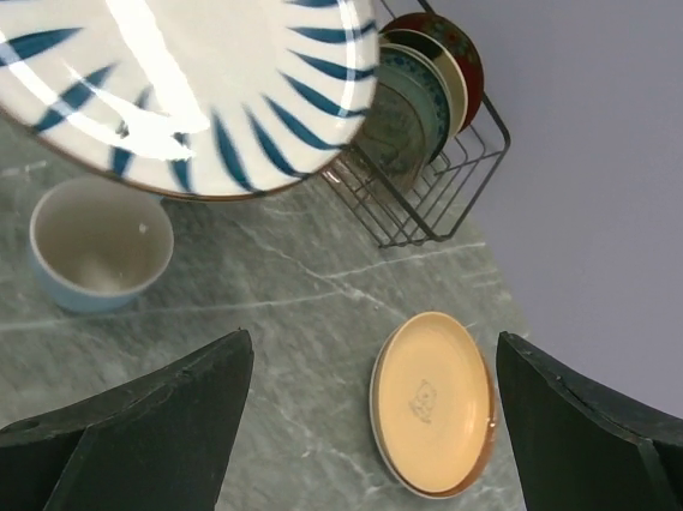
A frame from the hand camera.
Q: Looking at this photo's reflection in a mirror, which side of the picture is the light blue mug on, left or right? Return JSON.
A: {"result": "right"}
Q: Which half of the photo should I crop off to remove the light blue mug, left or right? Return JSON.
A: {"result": "left"}
